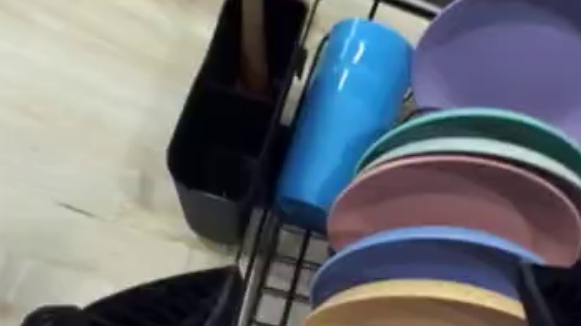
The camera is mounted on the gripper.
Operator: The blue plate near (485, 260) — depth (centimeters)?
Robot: 37.9 centimetres.
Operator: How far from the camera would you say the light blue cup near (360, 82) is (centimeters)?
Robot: 44.5 centimetres.
